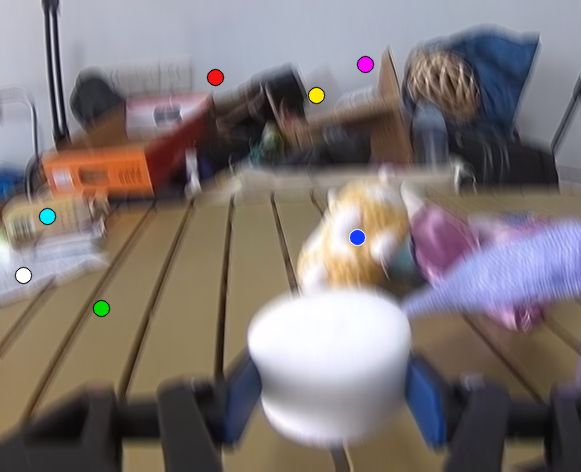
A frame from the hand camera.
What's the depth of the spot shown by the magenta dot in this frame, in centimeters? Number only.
115.9
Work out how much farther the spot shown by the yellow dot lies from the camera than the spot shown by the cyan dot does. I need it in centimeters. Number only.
52.3
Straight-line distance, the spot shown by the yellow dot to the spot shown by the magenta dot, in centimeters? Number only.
21.3
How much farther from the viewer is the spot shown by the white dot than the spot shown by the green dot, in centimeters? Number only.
6.9
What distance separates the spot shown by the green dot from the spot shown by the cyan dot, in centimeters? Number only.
26.7
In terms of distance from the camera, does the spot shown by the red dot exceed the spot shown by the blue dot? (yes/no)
Yes
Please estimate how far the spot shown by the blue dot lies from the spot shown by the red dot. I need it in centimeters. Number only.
98.4
